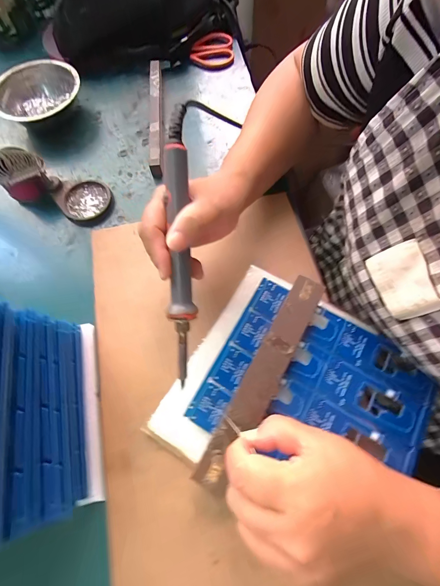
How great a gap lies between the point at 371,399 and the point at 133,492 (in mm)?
238

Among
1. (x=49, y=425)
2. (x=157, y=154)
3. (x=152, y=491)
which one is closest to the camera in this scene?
(x=49, y=425)

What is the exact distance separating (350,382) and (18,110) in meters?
0.575

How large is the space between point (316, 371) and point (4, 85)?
0.571 meters

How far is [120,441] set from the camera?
263mm

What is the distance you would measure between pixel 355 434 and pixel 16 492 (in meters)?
0.268

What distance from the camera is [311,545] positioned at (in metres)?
0.140

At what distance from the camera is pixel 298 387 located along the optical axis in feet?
0.842

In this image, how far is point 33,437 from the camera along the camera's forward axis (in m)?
0.208

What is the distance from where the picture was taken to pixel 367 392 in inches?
9.90

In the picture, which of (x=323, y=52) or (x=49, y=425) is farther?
(x=323, y=52)

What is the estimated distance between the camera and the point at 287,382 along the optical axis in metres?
0.258

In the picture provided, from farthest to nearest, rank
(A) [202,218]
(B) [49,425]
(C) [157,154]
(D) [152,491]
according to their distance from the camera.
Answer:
(C) [157,154] → (D) [152,491] → (B) [49,425] → (A) [202,218]

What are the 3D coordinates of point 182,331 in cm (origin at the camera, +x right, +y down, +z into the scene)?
(-3.2, 3.3, 23.0)

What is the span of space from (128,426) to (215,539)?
125mm

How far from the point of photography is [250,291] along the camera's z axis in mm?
295

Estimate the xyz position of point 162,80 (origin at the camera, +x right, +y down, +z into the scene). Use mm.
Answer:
(-89, -330, 418)

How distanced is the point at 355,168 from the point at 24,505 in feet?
1.196

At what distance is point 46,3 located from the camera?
1.441 feet

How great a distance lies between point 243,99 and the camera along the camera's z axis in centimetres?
42.1

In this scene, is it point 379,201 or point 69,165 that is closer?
point 379,201

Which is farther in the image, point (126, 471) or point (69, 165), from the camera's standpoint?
point (69, 165)

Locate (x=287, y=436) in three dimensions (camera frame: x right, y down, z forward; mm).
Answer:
(47, 100, 186)
